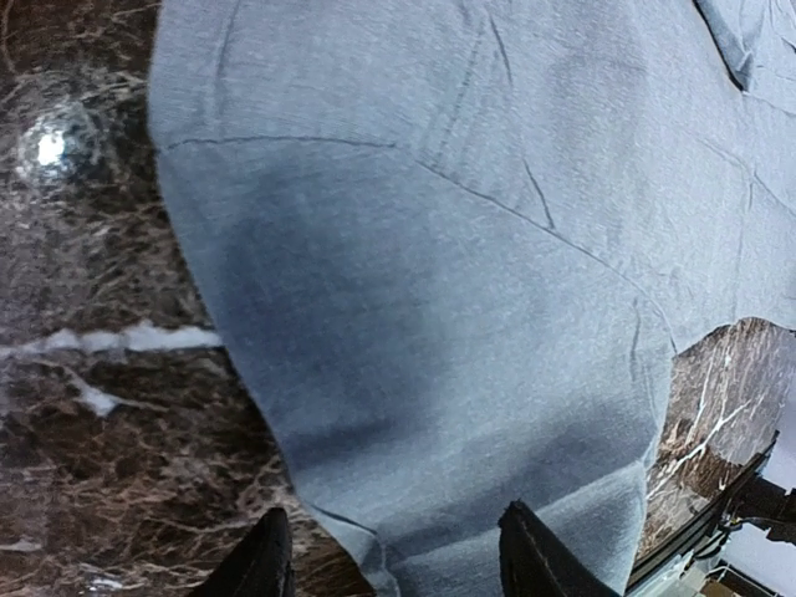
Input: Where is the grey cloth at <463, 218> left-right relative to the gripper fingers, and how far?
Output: 17 mm to the right.
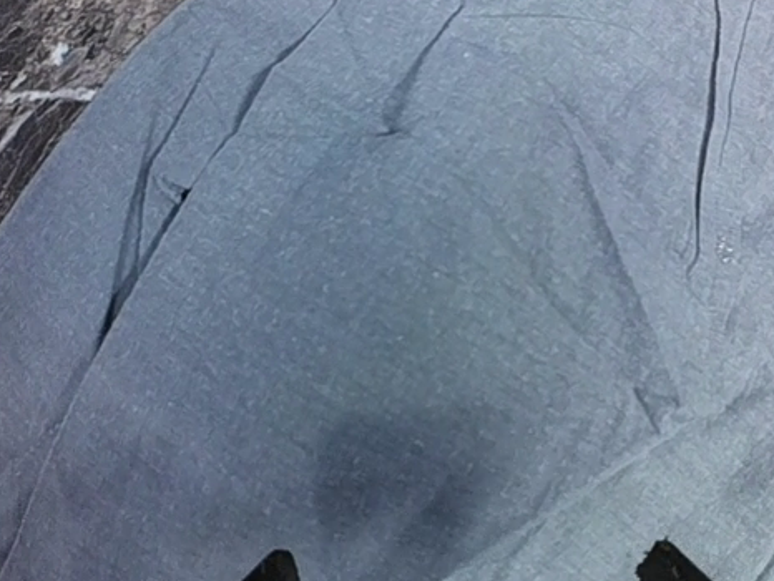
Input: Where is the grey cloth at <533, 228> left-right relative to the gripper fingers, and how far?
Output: 18 mm to the right.
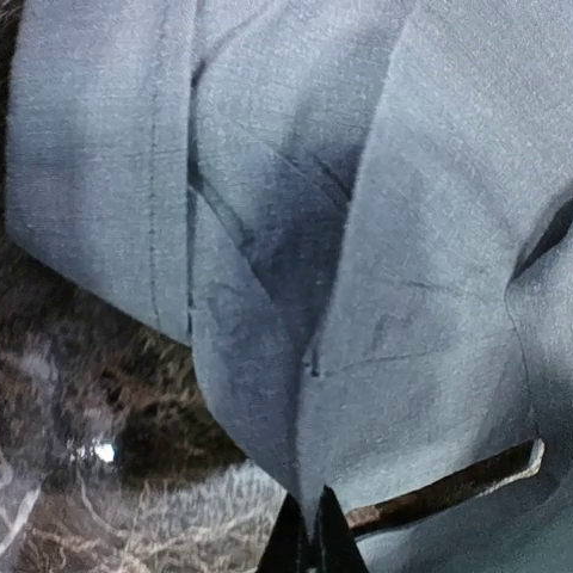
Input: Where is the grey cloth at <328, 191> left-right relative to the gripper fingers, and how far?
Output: 4 mm to the right.
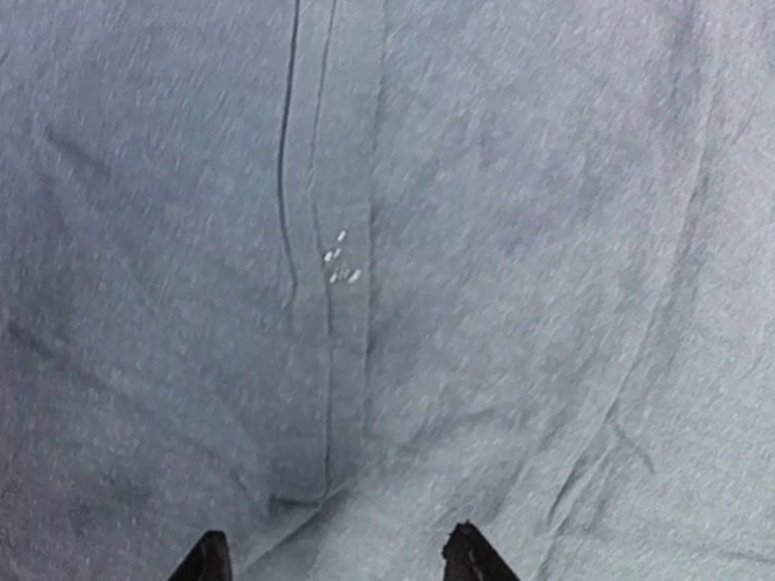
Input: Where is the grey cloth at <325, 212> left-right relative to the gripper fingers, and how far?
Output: 3 mm to the left.
